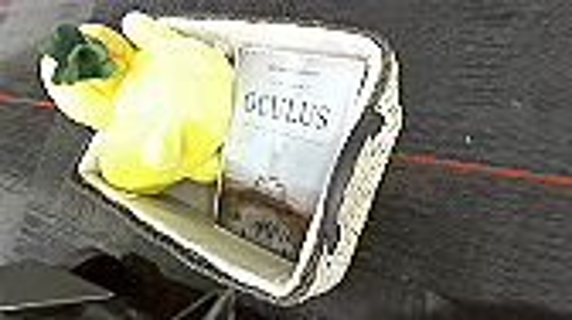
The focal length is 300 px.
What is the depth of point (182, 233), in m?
0.357
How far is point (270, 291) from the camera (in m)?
0.282
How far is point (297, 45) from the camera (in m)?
0.349
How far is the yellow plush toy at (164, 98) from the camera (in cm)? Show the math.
Actual size ≈ 19.4 cm
Edges: (71, 117), (228, 86)
Size in pixels = sqrt((228 - 71)^2 + (117 - 86)^2) = 160 px
Distance = focal length * actual size / size in pixels = 300 * 19.4 / 160 = 36.4 cm
